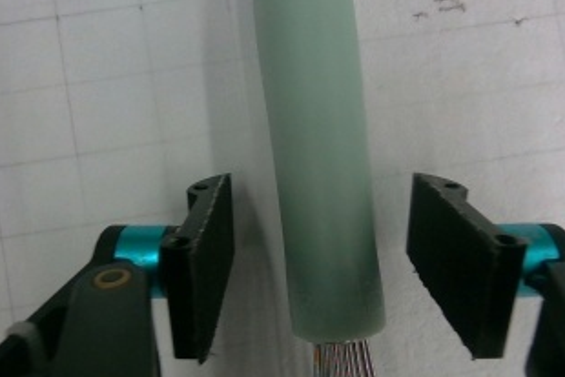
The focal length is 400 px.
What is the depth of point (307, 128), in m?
0.089
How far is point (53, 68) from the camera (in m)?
0.110
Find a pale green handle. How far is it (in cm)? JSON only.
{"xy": [303, 2], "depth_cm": 9.0}
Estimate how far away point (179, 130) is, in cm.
11.1
